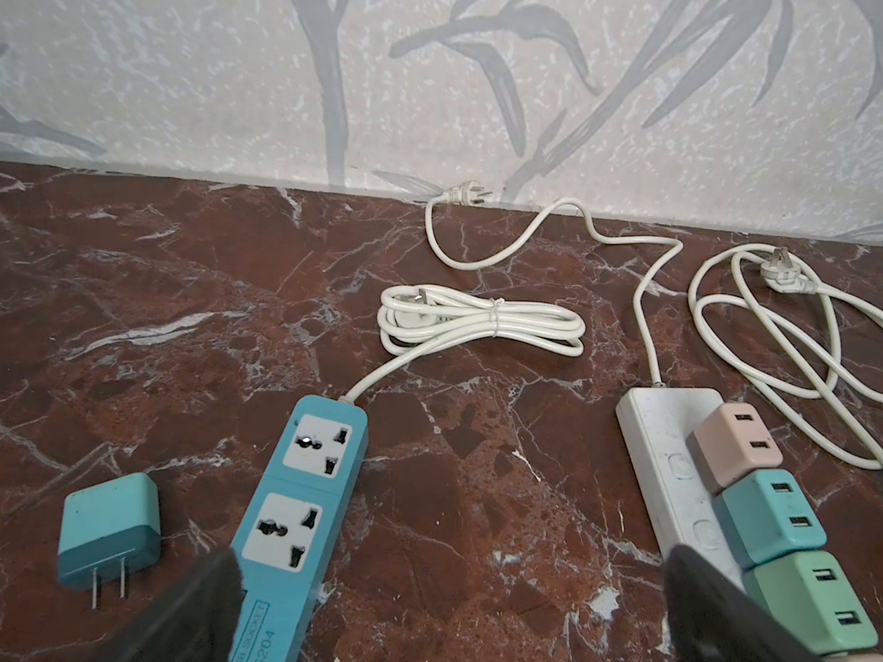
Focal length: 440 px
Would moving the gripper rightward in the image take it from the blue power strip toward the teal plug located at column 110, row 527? no
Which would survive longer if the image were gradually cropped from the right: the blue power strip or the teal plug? the teal plug
